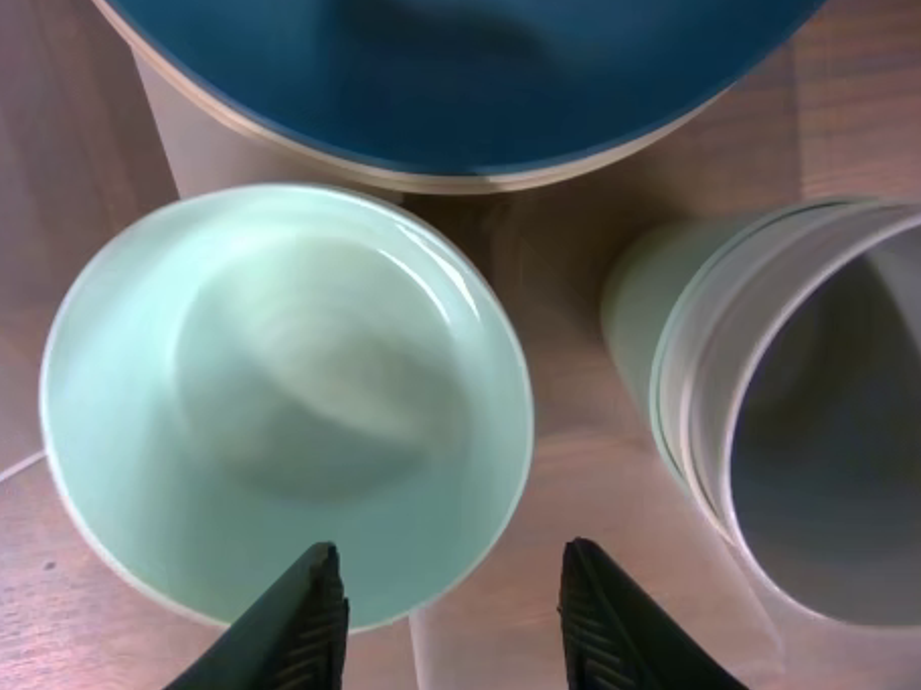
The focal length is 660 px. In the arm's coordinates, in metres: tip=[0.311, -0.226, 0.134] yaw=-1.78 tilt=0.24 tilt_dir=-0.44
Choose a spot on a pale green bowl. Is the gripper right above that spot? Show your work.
Pale green bowl: at (288, 409)
Going straight down, the gripper lands at: (435, 348)
Error right in the picture ≈ -0.053 m
Error up in the picture ≈ -0.023 m
Picture right, in the arm's axes = (cos(yaw), sin(yaw)) = (cos(-1.78), sin(-1.78)) = (-0.208, -0.978)
Picture up, in the arm's axes = (-sin(yaw), cos(yaw)) = (0.978, -0.208)
Move = error right × picture right + error up × picture up = -0.053 × (-0.208, -0.978) + (-0.023) × (0.978, -0.208) = (-0.011, 0.057) m
New position = tip + move = (0.311, -0.226) + (-0.011, 0.057) = (0.300, -0.169) m
Length of the move = √((-0.011)² + 0.057²) = 0.058 m
Lined up (within 0.02 m)? 0.058 ≥ 0.02, so no
